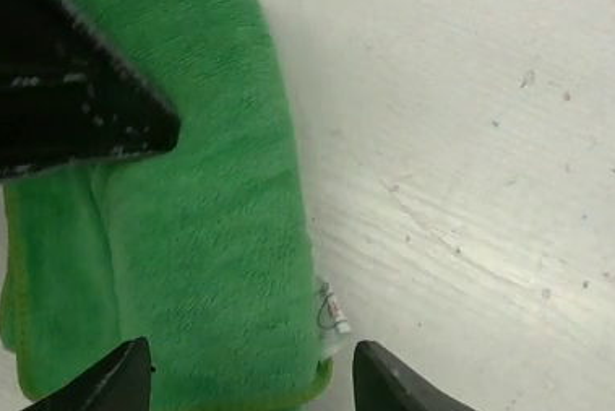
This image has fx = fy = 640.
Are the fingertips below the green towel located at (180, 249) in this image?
yes
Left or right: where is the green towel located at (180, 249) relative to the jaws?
left
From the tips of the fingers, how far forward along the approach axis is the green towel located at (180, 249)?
45 millimetres
